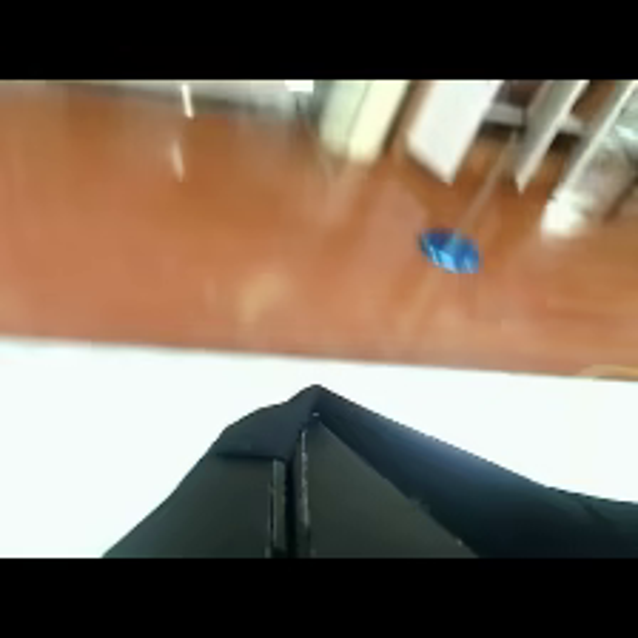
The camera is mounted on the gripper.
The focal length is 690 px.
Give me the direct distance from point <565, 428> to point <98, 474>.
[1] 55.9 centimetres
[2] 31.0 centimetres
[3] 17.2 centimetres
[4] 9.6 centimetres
1
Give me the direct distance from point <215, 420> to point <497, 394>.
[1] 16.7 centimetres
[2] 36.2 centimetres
2
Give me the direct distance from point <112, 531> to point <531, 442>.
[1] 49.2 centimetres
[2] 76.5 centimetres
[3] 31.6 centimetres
1
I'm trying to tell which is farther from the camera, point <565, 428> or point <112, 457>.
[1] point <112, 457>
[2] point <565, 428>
2
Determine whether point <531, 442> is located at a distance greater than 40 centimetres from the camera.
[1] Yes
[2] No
1
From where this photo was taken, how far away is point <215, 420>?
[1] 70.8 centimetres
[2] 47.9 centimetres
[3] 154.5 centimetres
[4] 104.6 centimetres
1
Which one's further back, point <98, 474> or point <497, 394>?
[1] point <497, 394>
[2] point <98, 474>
1
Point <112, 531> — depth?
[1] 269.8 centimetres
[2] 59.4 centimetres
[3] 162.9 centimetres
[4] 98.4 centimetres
2
